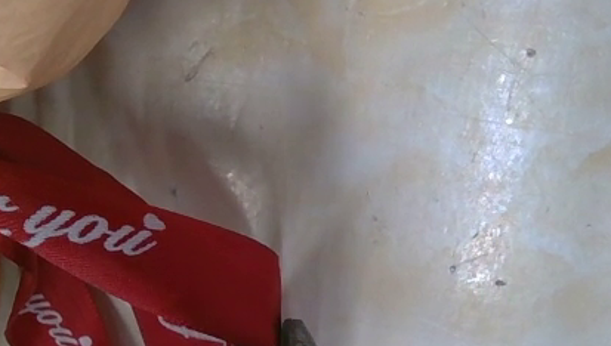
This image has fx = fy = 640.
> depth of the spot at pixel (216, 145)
16 cm
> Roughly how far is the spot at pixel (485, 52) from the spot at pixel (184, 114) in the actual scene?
7 cm
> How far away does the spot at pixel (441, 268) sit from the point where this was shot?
16 cm
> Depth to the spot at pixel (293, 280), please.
17 cm
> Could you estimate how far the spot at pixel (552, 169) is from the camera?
15 cm
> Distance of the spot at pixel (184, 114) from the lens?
16 cm
